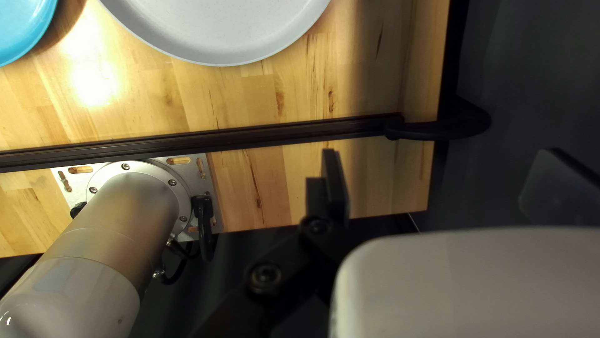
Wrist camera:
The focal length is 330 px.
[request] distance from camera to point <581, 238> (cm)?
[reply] 7.5cm.
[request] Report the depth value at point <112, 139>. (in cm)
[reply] 39.0cm.
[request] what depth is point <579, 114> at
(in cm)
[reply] 31.3cm.
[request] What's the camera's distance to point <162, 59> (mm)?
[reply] 351mm.
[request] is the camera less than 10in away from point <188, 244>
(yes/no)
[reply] No.
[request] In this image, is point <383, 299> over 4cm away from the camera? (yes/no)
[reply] Yes.
